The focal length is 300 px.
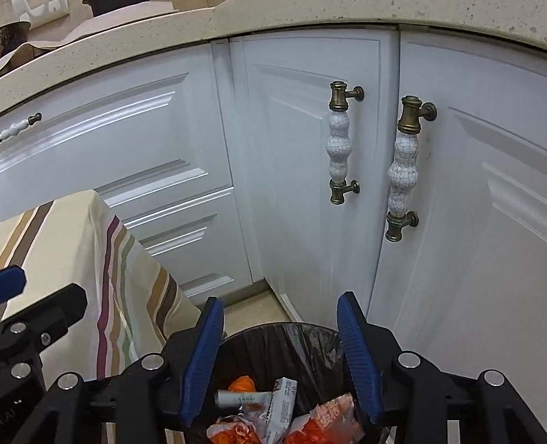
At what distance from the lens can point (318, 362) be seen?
1.334 feet

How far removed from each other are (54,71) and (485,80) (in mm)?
564

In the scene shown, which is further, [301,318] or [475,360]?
[301,318]

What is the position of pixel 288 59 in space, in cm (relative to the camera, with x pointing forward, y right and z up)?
(32.5, 1.8, 19.8)

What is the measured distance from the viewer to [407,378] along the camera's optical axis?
0.220 ft

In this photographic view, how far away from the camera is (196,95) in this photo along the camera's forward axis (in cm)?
51.7

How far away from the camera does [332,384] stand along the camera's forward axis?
0.394m

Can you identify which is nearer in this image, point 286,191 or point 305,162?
point 305,162

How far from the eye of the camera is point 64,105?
403 mm

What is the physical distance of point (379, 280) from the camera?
31.3 cm

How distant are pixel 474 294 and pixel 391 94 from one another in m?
0.168

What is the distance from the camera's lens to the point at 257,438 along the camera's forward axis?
1.161 feet

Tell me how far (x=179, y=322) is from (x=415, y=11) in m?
0.542

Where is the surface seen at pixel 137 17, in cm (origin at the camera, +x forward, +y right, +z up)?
(47.9, -29.1, 43.8)

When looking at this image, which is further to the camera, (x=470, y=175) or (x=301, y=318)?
(x=301, y=318)

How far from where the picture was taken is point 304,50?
0.936 ft

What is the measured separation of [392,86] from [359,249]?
0.186 meters

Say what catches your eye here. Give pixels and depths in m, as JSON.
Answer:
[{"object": "striped cloth", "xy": [46, 253], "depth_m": 0.251}, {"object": "round black bin", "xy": [275, 336], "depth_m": 0.427}]
